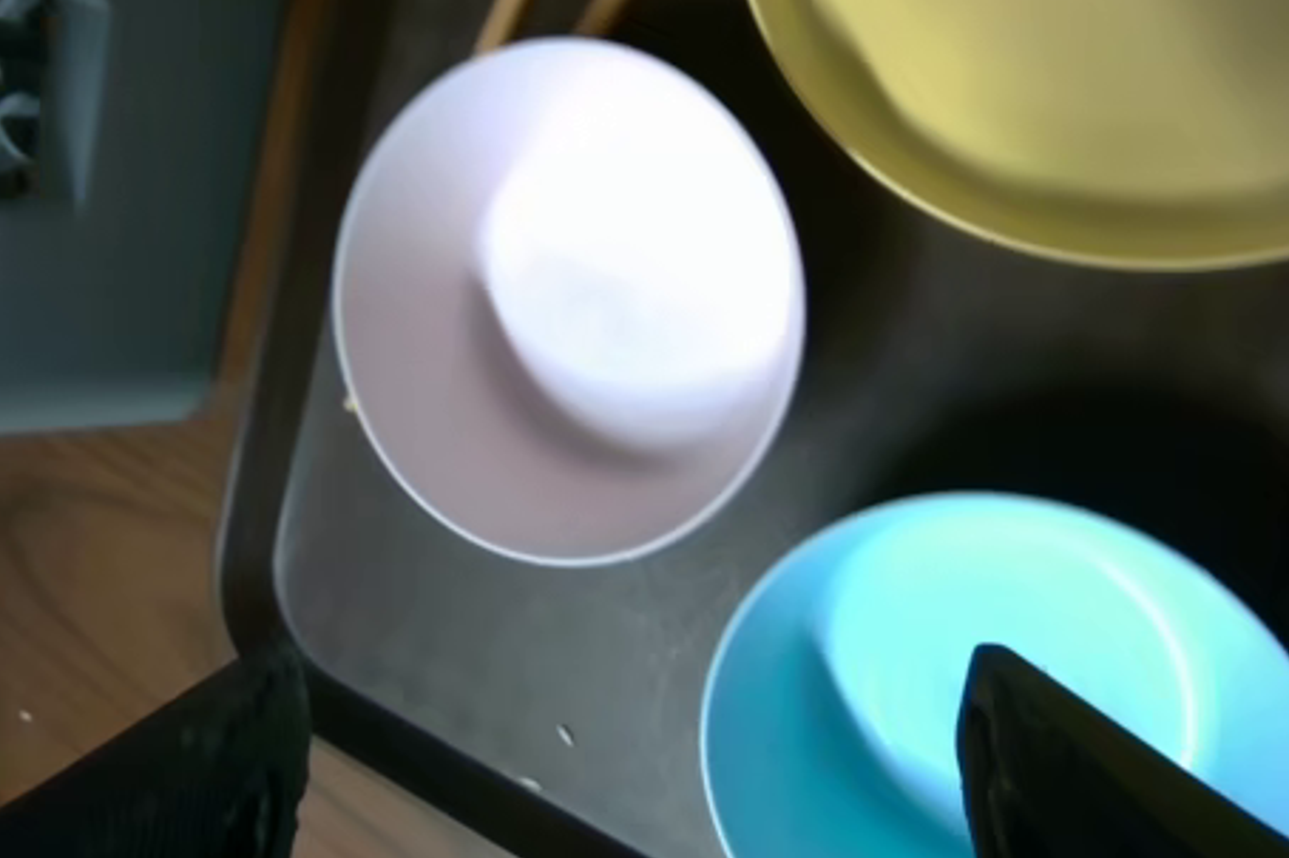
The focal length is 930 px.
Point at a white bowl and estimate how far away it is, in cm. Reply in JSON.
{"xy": [569, 302], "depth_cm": 25.9}
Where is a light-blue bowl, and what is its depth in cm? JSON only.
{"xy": [830, 836], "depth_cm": 22.4}
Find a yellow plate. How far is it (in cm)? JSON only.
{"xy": [1120, 234], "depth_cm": 19.9}
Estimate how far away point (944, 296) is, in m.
0.22
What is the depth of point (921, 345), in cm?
22.7
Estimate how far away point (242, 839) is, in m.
0.08
